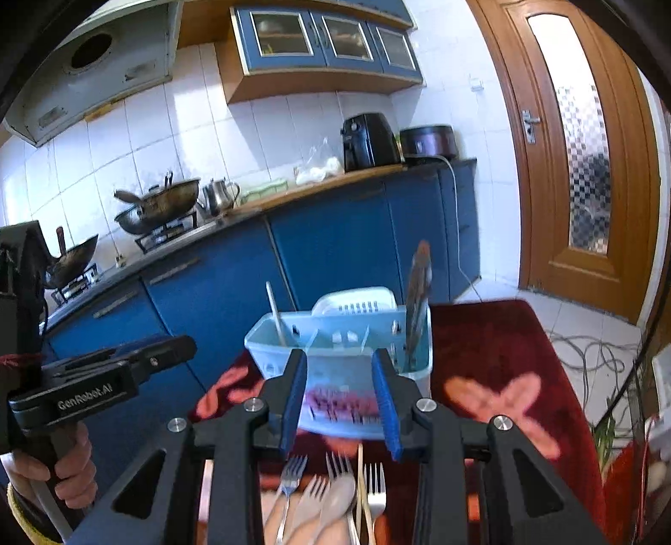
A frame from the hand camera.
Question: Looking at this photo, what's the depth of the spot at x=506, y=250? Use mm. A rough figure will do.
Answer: Roughly 1336 millimeters

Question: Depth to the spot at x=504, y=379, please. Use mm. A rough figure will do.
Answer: Roughly 274 millimeters

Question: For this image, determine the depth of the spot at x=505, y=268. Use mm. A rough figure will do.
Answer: Roughly 1385 millimeters

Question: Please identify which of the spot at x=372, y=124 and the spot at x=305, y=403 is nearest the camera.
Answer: The spot at x=305, y=403

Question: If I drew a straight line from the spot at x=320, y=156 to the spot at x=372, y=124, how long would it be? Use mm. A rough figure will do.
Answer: Roughly 287 millimeters

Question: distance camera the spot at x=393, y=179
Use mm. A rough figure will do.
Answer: Roughly 954 millimeters

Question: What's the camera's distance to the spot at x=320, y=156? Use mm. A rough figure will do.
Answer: Roughly 1074 millimeters

